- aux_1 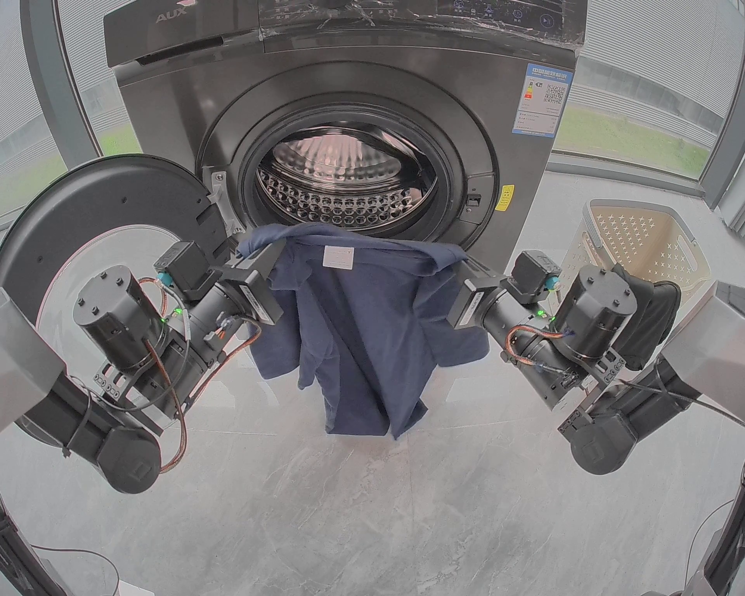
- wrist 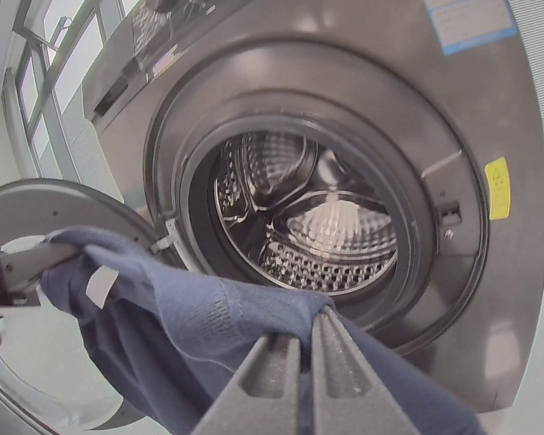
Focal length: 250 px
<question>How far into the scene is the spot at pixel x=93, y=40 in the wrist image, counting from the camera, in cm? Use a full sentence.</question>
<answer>The spot at pixel x=93, y=40 in the wrist image has a depth from the camera of 132.0 centimetres.</answer>
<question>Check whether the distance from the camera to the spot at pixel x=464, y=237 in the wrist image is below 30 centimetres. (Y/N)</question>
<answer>Y</answer>
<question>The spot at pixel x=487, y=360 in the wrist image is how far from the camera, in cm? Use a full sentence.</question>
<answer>The spot at pixel x=487, y=360 in the wrist image has a depth from the camera of 24.1 centimetres.</answer>
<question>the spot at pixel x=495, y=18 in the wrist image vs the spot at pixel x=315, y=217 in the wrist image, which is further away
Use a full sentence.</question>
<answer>Comparing how far the spot at pixel x=495, y=18 in the wrist image and the spot at pixel x=315, y=217 in the wrist image are from the camera, the farther is the spot at pixel x=315, y=217 in the wrist image.</answer>
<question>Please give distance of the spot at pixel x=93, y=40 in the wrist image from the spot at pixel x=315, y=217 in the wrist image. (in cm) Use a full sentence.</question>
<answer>As the crow flies, the spot at pixel x=93, y=40 in the wrist image to the spot at pixel x=315, y=217 in the wrist image is 208.0 centimetres.</answer>
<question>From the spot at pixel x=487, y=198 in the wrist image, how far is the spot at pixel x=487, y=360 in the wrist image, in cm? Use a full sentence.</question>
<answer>From the spot at pixel x=487, y=198 in the wrist image to the spot at pixel x=487, y=360 in the wrist image it is 25.4 centimetres.</answer>
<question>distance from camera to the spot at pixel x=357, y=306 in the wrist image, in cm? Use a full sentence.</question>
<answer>From the lens, the spot at pixel x=357, y=306 in the wrist image is about 34.1 centimetres away.</answer>
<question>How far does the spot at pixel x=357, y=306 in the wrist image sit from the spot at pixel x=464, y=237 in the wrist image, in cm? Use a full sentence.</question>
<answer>Measured point to point, the spot at pixel x=464, y=237 in the wrist image and the spot at pixel x=357, y=306 in the wrist image are 19.2 centimetres apart.</answer>
